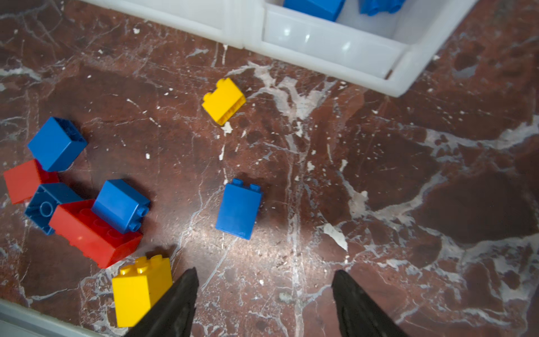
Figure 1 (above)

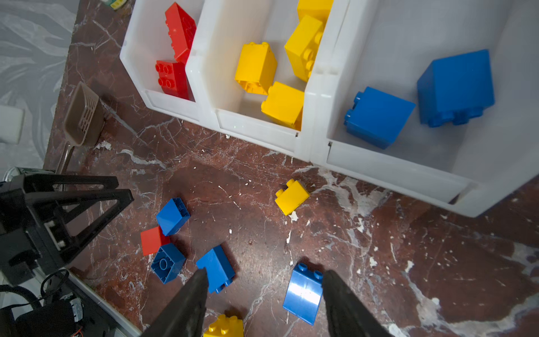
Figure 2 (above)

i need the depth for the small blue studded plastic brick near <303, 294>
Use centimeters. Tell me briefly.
Maybe 18.5 cm.
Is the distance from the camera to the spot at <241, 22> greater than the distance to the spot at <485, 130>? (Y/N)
Y
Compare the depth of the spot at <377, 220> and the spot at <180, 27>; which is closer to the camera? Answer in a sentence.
That would be the spot at <377, 220>.
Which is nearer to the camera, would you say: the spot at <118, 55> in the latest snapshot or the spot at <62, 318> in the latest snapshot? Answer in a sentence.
I'd say the spot at <62, 318> in the latest snapshot.
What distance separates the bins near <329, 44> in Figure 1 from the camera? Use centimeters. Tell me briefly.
Depth: 12.7 cm.
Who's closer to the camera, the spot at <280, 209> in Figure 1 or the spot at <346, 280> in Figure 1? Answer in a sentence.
I'd say the spot at <346, 280> in Figure 1.
